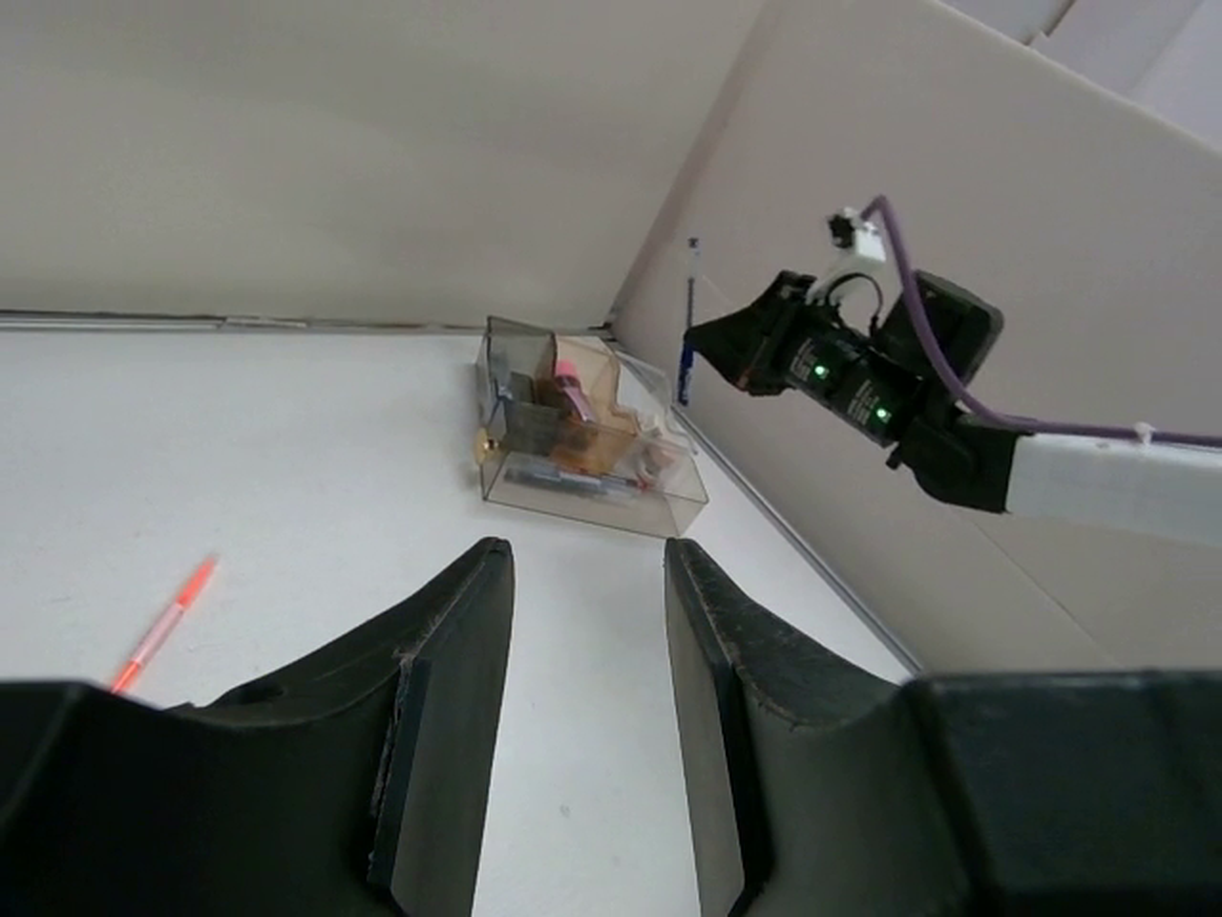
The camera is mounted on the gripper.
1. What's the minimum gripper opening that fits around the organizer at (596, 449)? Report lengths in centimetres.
Maybe 23.5 centimetres.
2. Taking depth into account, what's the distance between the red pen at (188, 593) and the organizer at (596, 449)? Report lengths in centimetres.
roughly 41.2 centimetres
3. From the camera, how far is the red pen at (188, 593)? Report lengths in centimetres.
It's 49.5 centimetres away.
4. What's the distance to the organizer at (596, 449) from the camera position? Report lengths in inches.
About 31.2 inches.
